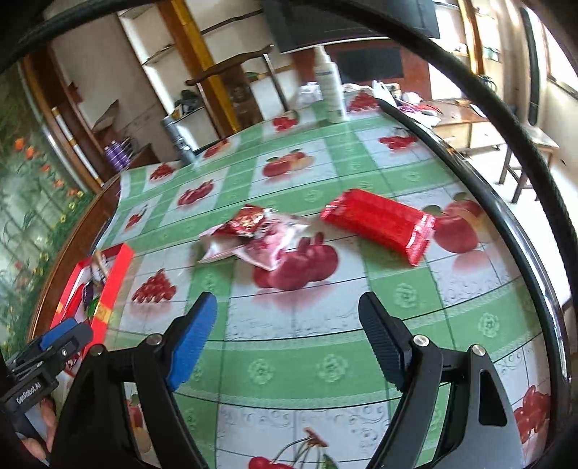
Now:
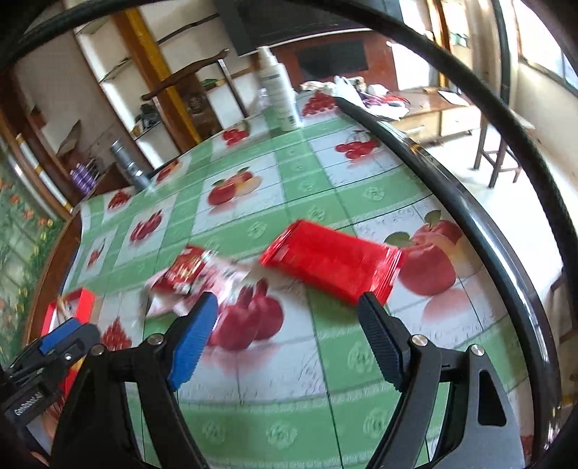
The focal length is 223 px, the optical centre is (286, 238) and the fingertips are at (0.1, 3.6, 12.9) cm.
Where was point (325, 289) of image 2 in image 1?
[376, 240]
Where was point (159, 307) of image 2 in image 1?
[217, 252]
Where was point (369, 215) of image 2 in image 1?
[408, 191]
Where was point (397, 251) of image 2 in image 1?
[432, 218]
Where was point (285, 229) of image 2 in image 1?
[340, 195]
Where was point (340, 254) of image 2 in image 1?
[387, 215]
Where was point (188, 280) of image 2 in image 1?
[250, 229]
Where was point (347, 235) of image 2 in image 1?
[393, 201]
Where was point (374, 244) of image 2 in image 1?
[414, 210]
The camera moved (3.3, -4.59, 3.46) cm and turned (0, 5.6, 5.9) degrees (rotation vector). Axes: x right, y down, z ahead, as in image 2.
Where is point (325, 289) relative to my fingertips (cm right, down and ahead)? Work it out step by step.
In image 1: (376, 240)
Lens distortion: small
With the camera's turn undone = (376, 240) rotated by (0, -5.6, -5.9) degrees = (351, 232)
Shift in y = 232 - 289 = -57 px
Pixels from centre = 232 - 238 = -6 px
Depth = (focal length × move down - pixels from centre × move ahead) / shift = (223 × (-4.59) - (-6) × 3.46) / (-57) = (-1023.57 - (-20.76)) / (-57) = -1002.81 / (-57) = 17.6 cm
Right of the camera ≈ 3.2 cm
Down from the camera ≈ 4.1 cm
From the fingertips = (right, down, depth) - fingertips = (3.2, 4.1, 17.6) - (0.1, 3.6, 12.9) = (3.1, 0.5, 4.7) cm
Between the fingers? no
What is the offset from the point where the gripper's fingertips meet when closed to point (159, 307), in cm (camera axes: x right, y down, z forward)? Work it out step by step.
In image 1: (217, 252)
Lens distortion: too large to triangulate
Depth ≈ 19.5 cm
Right of the camera ≈ -13.0 cm
Down from the camera ≈ 7.1 cm
From the fingertips = (right, down, depth) - fingertips = (-13.0, 7.1, 19.5) - (0.1, 3.6, 12.9) = (-13.1, 3.5, 6.6) cm
Between the fingers? no
